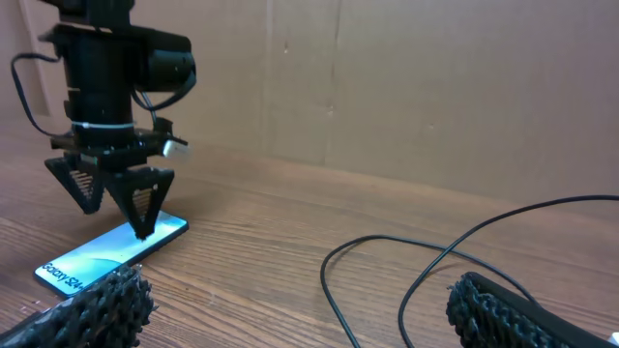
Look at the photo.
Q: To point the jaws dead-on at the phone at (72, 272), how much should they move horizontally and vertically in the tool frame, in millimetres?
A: Left by 257 millimetres, then down by 169 millimetres
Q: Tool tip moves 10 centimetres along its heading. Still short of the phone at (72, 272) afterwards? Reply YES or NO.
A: YES
